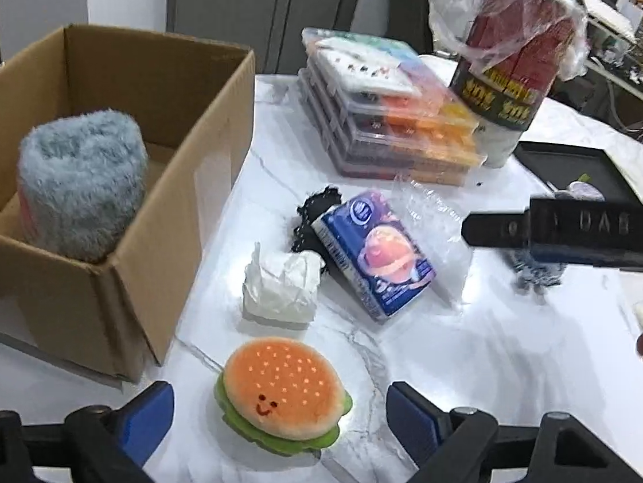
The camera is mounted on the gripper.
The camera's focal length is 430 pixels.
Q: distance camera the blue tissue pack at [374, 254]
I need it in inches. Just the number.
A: 10.0
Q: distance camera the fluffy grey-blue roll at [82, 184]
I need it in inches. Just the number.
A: 7.8
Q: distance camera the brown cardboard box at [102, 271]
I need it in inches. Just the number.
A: 5.3
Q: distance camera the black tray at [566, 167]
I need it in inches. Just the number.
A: 37.2
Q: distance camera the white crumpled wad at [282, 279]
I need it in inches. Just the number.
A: 9.1
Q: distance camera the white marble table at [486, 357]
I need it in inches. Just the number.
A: 10.2
